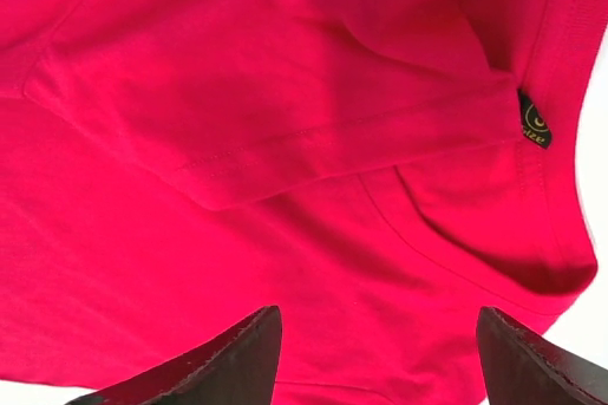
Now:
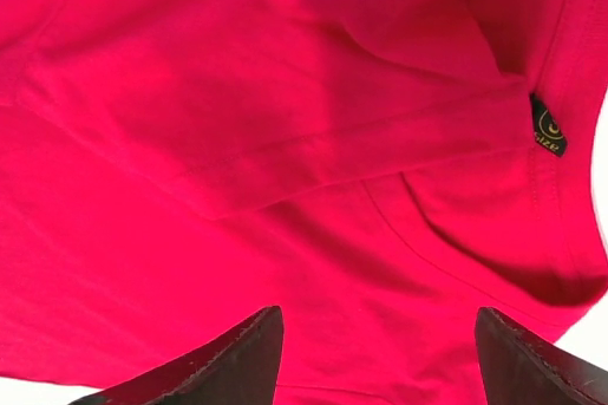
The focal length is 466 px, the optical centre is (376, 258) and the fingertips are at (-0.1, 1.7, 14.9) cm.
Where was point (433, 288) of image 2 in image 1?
[427, 281]
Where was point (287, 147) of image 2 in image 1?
[287, 140]
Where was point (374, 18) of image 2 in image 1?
[374, 16]
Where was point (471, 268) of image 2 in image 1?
[463, 260]
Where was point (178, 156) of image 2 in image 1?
[182, 148]
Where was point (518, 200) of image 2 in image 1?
[507, 192]
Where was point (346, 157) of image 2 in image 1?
[345, 150]
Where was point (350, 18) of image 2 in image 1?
[350, 16]
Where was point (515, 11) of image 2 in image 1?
[501, 10]
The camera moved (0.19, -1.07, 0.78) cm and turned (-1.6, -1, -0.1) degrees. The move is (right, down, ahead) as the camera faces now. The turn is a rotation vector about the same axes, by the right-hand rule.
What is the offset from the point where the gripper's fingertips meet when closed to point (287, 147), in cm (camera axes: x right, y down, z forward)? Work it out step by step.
Same point in image 1: (287, 140)
Lens distortion: small
With the camera's turn undone = (287, 140) rotated by (1.6, 1, 0.1) degrees = (295, 126)
Disparity in y = 126 - 147 = -21 px
Pixels from centre = 126 - 258 = -132 px
Depth = (focal length * move down - pixels from centre * move ahead) / disparity = (466 * (-1.07) - (-132) * 0.78) / (-21) = (-498.62 - (-102.96)) / (-21) = -395.66 / (-21) = 18.8 cm
Right of the camera = (x - centre x) * depth / focal length = (287 - 376) * 18.8 / 466 = -3.6 cm
Down from the camera = (y - centre y) * depth / focal length = (147 - 258) * 18.8 / 466 = -4.5 cm
From the fingertips = (right, down, depth) - fingertips = (-3.6, -4.5, 18.8) - (-0.1, 1.7, 14.9) = (-3.5, -6.2, 3.9) cm
Between the fingers? no
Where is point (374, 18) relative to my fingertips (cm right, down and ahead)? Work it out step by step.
Same point in image 1: (374, 16)
Lens distortion: small
With the camera's turn undone = (374, 16) rotated by (1.6, 1, 0.1) degrees = (383, -1)
Disparity in y = -1 - 18 = -19 px
Pixels from centre = -1 - 258 = -259 px
Depth = (focal length * move down - pixels from centre * move ahead) / disparity = (466 * (-1.07) - (-259) * 0.78) / (-19) = (-498.62 - (-202.02)) / (-19) = -296.6 / (-19) = 15.6 cm
Right of the camera = (x - centre x) * depth / focal length = (374 - 376) * 15.6 / 466 = -0.1 cm
Down from the camera = (y - centre y) * depth / focal length = (18 - 258) * 15.6 / 466 = -8.0 cm
From the fingertips = (right, down, depth) - fingertips = (-0.1, -8.0, 15.6) - (-0.1, 1.7, 14.9) = (0.0, -9.7, 0.7) cm
Between the fingers? no
